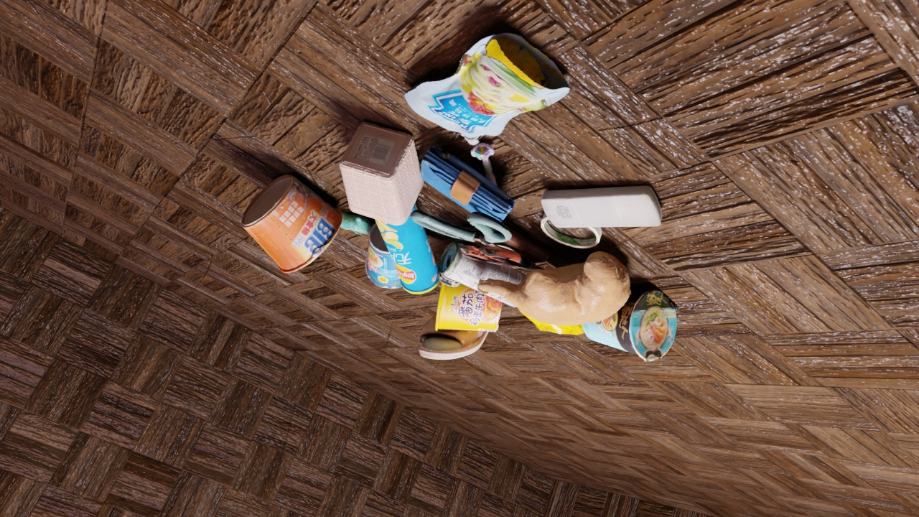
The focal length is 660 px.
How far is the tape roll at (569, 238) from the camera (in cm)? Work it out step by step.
Edge pixels: (540, 227), (600, 240)
Actual span parallel to the image plane ≈ 8.6 cm
Span in the image = sqrt((600 - 540)^2 + (240 - 227)^2) = 61 px
Distance = focal length * actual span / span in the image = 660 * 8.6 / 61 = 93.0 cm
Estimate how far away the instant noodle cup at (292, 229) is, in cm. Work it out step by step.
Edge pixels: (260, 192), (322, 253)
Actual span parallel to the image plane ≈ 15.2 cm
Span in the image = sqrt((322 - 260)^2 + (253 - 192)^2) = 87 px
Distance = focal length * actual span / span in the image = 660 * 15.2 / 87 = 115.3 cm
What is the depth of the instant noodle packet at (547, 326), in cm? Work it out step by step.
Edge pixels: (522, 314), (582, 328)
Actual span parallel to the image plane ≈ 11.4 cm
Span in the image = sqrt((582 - 522)^2 + (328 - 314)^2) = 62 px
Distance = focal length * actual span / span in the image = 660 * 11.4 / 62 = 121.4 cm
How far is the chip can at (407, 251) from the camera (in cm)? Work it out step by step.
Edge pixels: (376, 220), (432, 290)
Actual span parallel to the image plane ≈ 14.2 cm
Span in the image = sqrt((432 - 376)^2 + (290 - 220)^2) = 90 px
Distance = focal length * actual span / span in the image = 660 * 14.2 / 90 = 104.1 cm
